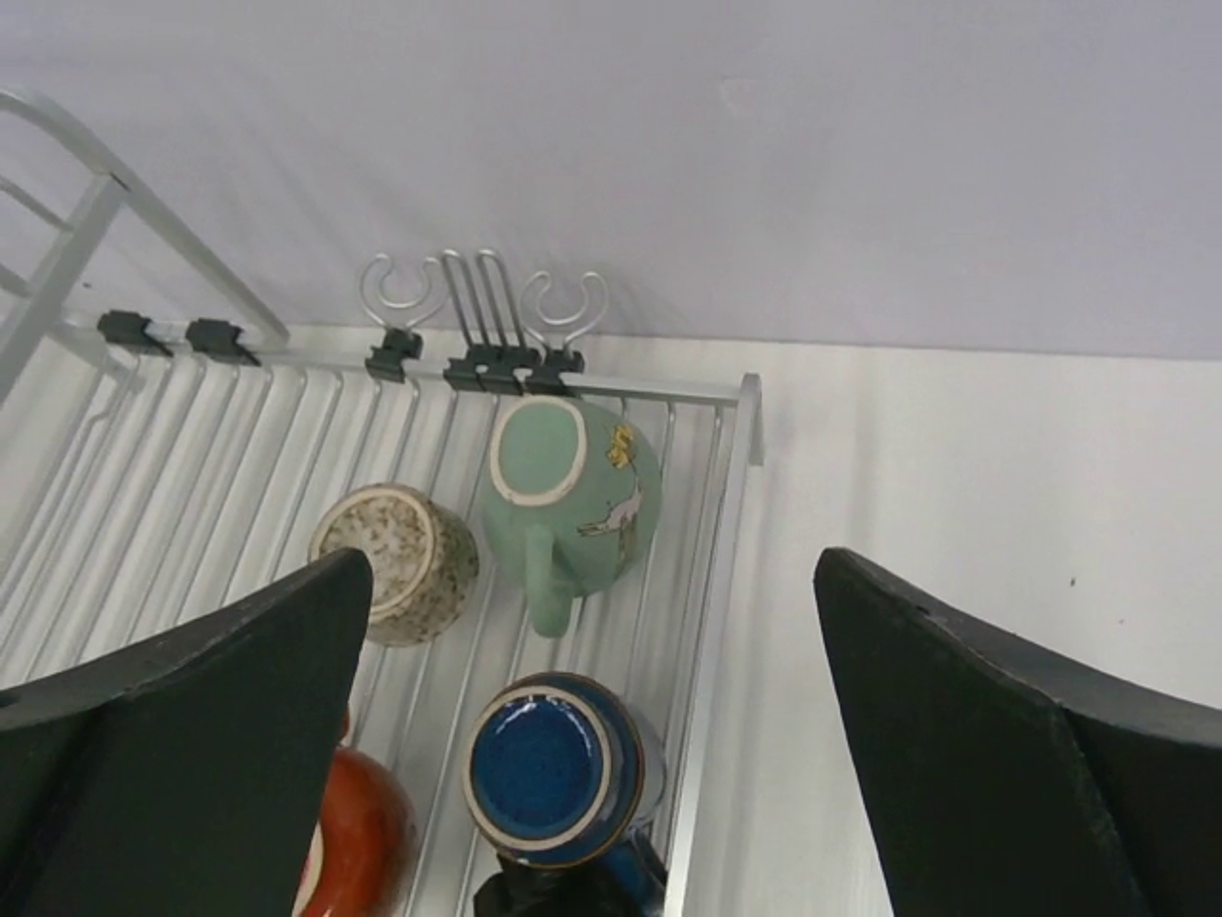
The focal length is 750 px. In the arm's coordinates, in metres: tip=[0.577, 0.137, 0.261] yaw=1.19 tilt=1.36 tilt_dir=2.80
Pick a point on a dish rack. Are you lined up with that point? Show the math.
Dish rack: pixel (180, 457)
Where the gripper would land if lowered vertically: (683, 732)
Offset right in the picture ≈ -0.312 m
Offset up in the picture ≈ 0.171 m
Picture right, in the arm's axes = (cos(yaw), sin(yaw)) = (cos(1.19), sin(1.19)) = (0.372, 0.928)
Picture up, in the arm's axes = (-sin(yaw), cos(yaw)) = (-0.928, 0.372)
Move = offset right × picture right + offset up × picture up = -0.312 × (0.372, 0.928) + 0.171 × (-0.928, 0.372) = (-0.275, -0.226) m
Target = tip + move = (0.577, 0.137) + (-0.275, -0.226) = (0.302, -0.089) m
Length of the move = √((-0.275)² + (-0.226)²) = 0.356 m
Lined up (within 0.02 m)? 0.356 ≥ 0.02, so no
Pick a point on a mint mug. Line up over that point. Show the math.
Mint mug: pixel (569, 495)
Where the gripper would land if lowered vertically: (683, 732)
Offset right in the picture ≈ -0.034 m
Offset up in the picture ≈ 0.078 m
Picture right, in the arm's axes = (cos(yaw), sin(yaw)) = (cos(1.19), sin(1.19)) = (0.372, 0.928)
Picture up, in the arm's axes = (-sin(yaw), cos(yaw)) = (-0.928, 0.372)
Move = offset right × picture right + offset up × picture up = -0.034 × (0.372, 0.928) + 0.078 × (-0.928, 0.372) = (-0.085, -0.003) m
Target = tip + move = (0.577, 0.137) + (-0.085, -0.003) = (0.492, 0.134) m
Length of the move = √((-0.085)² + (-0.003)²) = 0.085 m
Lined up already (within 0.02 m)? 0.085 ≥ 0.02, so no
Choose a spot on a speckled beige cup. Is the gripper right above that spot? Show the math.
Speckled beige cup: pixel (417, 545)
Where the gripper would land if lowered vertically: (683, 732)
Offset right in the picture ≈ -0.108 m
Offset up in the picture ≈ 0.070 m
Picture right, in the arm's axes = (cos(yaw), sin(yaw)) = (cos(1.19), sin(1.19)) = (0.372, 0.928)
Picture up, in the arm's axes = (-sin(yaw), cos(yaw)) = (-0.928, 0.372)
Move = offset right × picture right + offset up × picture up = -0.108 × (0.372, 0.928) + 0.070 × (-0.928, 0.372) = (-0.105, -0.074) m
Target = tip + move = (0.577, 0.137) + (-0.105, -0.074) = (0.472, 0.063) m
Length of the move = √((-0.105)² + (-0.074)²) = 0.128 m
Lined up (within 0.02 m)? 0.128 ≥ 0.02, so no
